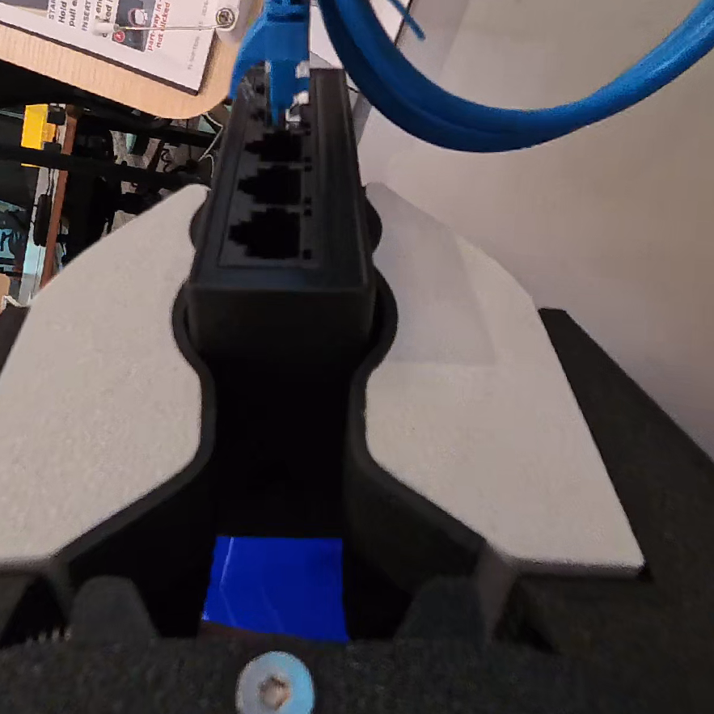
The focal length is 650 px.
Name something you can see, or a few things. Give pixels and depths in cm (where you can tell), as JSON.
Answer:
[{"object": "blue cord", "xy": [610, 105]}, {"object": "switch", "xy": [288, 223], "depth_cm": 9.2}]

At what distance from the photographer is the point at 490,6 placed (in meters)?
0.359

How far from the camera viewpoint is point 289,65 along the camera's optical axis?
10.5cm

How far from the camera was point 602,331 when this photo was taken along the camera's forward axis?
12.02 inches

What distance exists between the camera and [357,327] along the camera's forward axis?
0.083m

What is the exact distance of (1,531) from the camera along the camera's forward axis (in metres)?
0.065

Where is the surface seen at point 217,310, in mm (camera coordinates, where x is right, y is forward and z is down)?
(-18, 80, -7)

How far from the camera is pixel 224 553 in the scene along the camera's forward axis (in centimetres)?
44.8

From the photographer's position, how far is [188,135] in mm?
2357

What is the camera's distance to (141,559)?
0.071 metres

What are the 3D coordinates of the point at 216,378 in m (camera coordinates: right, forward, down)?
(-0.019, 0.087, 0.002)
